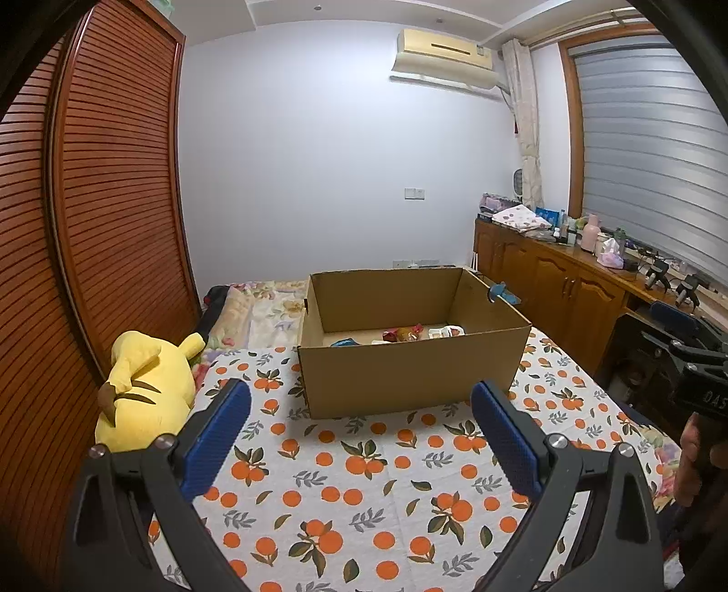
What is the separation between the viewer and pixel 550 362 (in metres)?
0.433

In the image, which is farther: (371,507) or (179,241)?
(179,241)

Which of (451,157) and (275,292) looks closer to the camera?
(275,292)

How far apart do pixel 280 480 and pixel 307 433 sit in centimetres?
7.8

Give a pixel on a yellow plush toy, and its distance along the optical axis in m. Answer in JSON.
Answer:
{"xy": [146, 392], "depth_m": 0.432}

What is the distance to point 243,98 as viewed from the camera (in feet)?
5.083

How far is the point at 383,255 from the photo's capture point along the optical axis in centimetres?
230.1

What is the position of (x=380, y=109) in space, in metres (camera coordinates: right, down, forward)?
(0.138, -1.476, 1.773)

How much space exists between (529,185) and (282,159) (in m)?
1.901

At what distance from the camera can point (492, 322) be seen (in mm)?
421

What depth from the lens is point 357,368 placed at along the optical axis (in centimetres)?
31.4

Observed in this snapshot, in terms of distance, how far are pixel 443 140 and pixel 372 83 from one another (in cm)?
73.8

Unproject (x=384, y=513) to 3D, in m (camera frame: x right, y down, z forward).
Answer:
(0.023, 0.216, 0.226)

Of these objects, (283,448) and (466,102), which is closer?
(283,448)

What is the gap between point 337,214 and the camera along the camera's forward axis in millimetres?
2090

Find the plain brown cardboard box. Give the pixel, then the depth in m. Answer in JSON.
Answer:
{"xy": [410, 374], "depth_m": 0.328}

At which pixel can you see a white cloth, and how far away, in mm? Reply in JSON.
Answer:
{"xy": [364, 492], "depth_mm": 251}

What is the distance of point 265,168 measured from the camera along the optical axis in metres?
1.833

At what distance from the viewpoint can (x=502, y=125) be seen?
191.3 cm

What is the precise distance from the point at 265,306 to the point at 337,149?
134.8 cm
